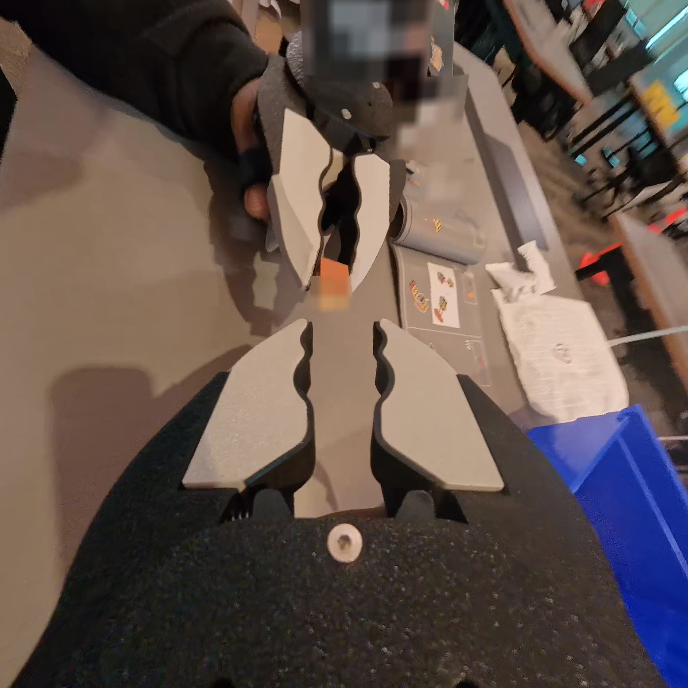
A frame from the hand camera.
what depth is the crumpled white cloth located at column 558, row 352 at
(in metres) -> 0.387 m.
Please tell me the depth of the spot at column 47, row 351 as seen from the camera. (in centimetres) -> 16.6 cm.
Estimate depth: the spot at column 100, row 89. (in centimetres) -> 22.4 cm.
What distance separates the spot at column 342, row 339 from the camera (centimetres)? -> 26.3 cm.
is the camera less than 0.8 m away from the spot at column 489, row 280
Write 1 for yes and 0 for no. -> 1
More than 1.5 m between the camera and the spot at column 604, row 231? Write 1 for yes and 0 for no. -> 1
